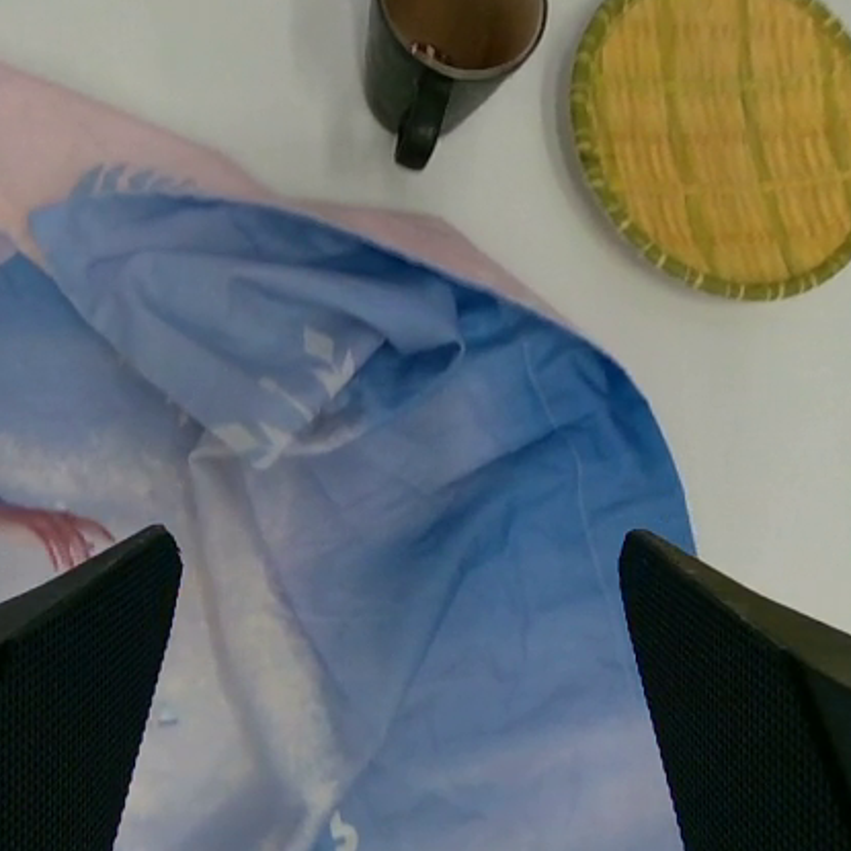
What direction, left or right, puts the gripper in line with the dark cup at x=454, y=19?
Right

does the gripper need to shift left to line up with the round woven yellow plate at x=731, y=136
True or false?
False

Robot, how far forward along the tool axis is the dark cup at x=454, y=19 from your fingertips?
0.282 metres

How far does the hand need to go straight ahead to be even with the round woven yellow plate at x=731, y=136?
0.301 metres

